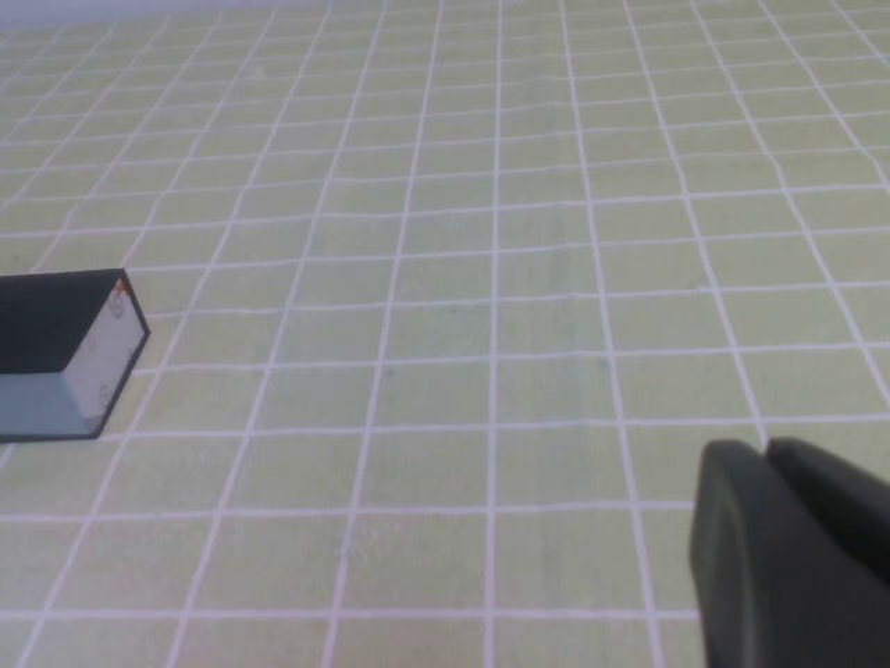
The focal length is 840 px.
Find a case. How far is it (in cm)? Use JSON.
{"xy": [71, 354], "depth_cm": 34.6}
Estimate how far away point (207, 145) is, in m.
0.577
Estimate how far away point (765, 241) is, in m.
0.425
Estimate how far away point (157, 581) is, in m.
0.300
